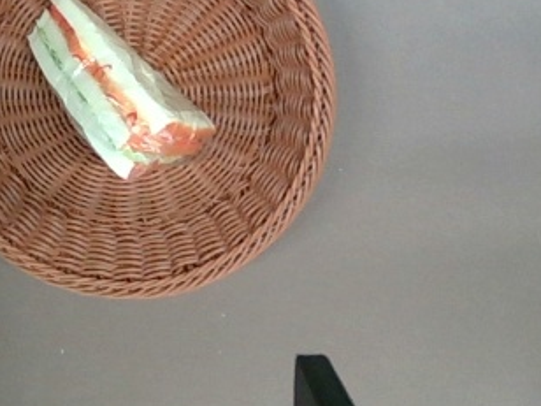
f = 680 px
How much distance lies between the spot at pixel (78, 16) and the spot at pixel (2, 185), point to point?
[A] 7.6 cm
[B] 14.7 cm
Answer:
B
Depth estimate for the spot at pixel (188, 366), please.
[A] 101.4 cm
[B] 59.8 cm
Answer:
B
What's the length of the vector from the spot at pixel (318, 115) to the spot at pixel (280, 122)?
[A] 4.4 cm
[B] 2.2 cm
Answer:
A
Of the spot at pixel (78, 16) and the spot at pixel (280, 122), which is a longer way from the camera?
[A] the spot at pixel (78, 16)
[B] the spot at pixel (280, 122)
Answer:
B
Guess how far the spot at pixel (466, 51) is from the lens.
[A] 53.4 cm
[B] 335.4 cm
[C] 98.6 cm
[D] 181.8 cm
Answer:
A
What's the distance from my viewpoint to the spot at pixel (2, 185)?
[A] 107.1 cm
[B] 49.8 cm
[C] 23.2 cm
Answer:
B
